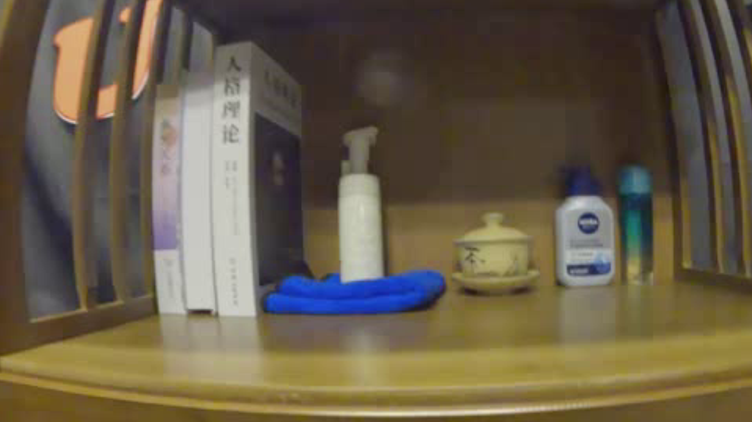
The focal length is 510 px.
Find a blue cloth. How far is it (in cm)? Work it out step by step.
Location: (396, 292)
Opposite edges: (267, 298), (444, 289)
Apparent span = sqrt((444 - 267)^2 + (298 - 289)^2) = 177 px
Actual span: about 15.6 cm
Distance from the camera = focal length * actual span / apparent span = 510 * 15.6 / 177 = 44.9 cm
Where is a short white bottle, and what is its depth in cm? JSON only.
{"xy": [584, 229], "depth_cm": 52.7}
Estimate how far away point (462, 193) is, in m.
0.580
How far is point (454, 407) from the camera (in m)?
0.196
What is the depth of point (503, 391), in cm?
19.9
